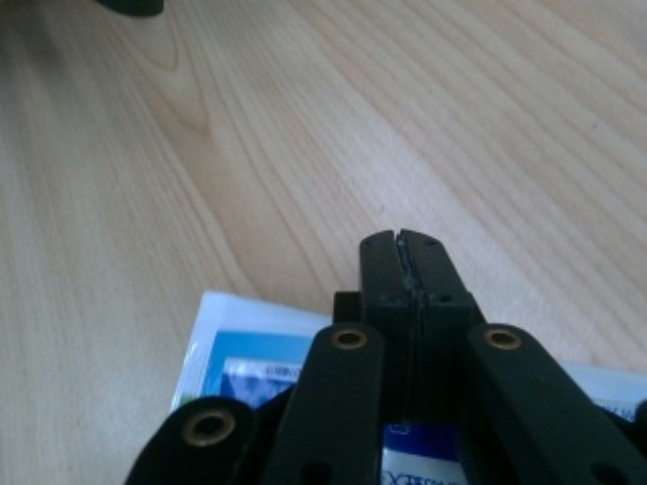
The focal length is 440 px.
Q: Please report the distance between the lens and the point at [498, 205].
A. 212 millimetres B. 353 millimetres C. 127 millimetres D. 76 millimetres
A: C
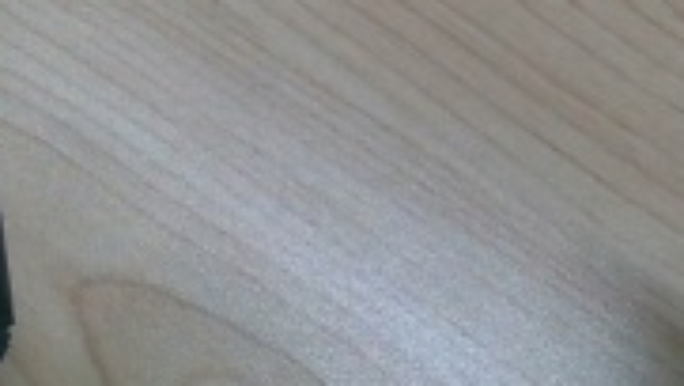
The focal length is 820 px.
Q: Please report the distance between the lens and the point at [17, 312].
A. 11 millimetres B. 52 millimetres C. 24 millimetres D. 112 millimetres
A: D
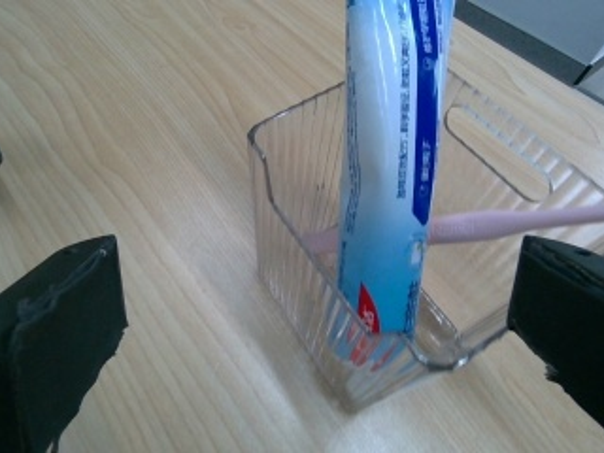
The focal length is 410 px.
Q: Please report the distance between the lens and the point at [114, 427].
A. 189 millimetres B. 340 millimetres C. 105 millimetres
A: A
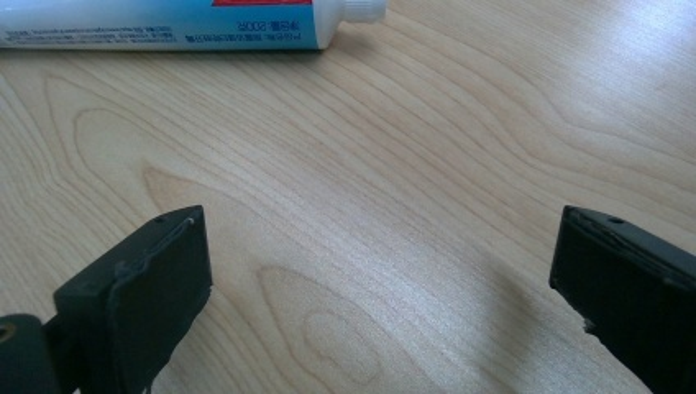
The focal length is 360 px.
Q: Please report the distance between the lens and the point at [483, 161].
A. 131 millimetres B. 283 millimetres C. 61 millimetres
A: A
